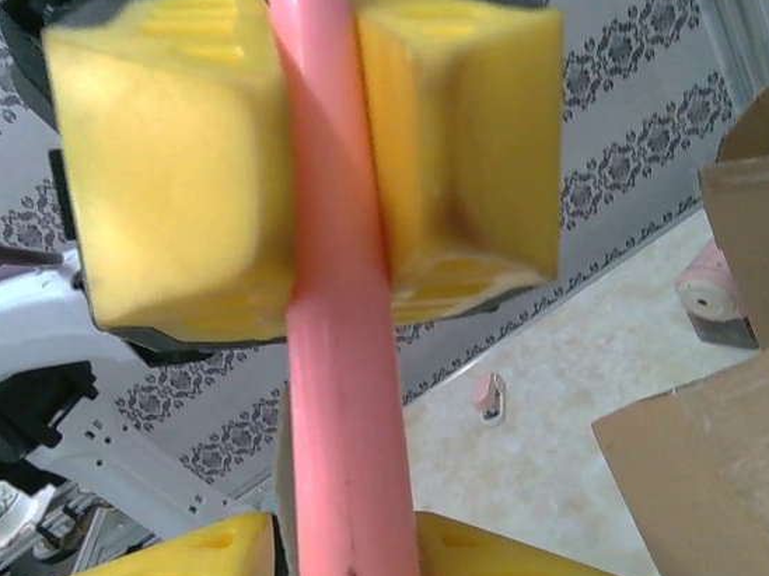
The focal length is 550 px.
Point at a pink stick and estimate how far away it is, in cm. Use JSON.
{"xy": [359, 564], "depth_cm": 6.1}
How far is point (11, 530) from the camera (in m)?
1.235
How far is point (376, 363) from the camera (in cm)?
6.2
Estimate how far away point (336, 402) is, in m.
0.062
